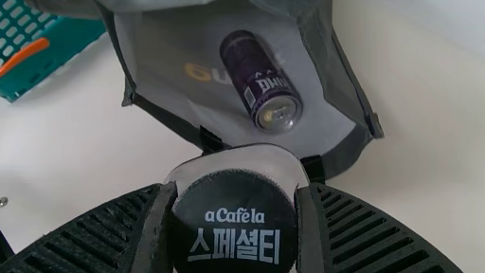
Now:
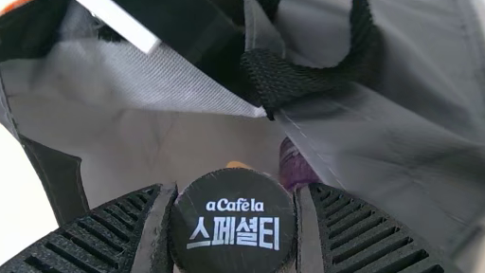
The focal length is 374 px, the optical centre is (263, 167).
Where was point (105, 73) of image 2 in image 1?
out of view
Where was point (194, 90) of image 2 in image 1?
out of view
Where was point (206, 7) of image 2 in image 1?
out of view
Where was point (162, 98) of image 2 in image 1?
out of view
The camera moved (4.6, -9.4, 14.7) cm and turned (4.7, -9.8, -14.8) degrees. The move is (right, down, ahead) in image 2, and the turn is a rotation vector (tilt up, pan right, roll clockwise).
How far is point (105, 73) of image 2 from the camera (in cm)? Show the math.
Same point in image 1: out of view, so can't triangulate
Depth ≈ 17.3 cm
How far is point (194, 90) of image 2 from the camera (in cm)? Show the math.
Same point in image 1: out of view, so can't triangulate
Depth ≈ 18.4 cm
